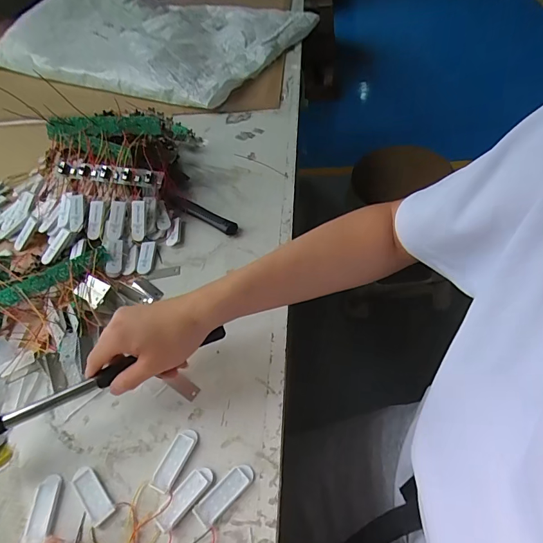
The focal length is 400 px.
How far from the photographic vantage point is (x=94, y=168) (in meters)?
0.599

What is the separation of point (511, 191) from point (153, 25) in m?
1.181

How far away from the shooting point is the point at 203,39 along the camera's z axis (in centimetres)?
112.3

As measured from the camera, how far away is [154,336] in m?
0.359

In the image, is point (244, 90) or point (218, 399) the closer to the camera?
point (218, 399)

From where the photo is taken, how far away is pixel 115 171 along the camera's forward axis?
589 millimetres

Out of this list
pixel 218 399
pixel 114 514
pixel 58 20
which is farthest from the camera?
pixel 58 20

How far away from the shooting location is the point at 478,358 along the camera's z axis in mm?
315

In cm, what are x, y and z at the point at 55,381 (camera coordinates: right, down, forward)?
(-23.9, 12.2, 44.3)

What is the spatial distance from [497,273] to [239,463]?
0.277 meters

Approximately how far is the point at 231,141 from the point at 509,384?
63.3 cm

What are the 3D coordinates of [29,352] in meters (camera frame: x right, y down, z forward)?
(-0.282, 0.094, 0.467)

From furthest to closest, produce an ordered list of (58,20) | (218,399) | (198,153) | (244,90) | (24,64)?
(58,20)
(24,64)
(244,90)
(198,153)
(218,399)

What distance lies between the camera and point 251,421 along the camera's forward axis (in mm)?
398

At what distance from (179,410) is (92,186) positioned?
37.6 cm

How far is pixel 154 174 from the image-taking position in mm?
580

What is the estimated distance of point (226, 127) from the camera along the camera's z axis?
80.9 cm

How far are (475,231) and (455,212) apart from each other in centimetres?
2.2

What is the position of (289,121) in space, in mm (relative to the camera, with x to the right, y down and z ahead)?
(36, -306, 809)

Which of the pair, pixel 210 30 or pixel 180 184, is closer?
pixel 180 184

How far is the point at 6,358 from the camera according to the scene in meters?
0.472

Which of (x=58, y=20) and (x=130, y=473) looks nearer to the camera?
(x=130, y=473)

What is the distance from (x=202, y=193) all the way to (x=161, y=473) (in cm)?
42.4
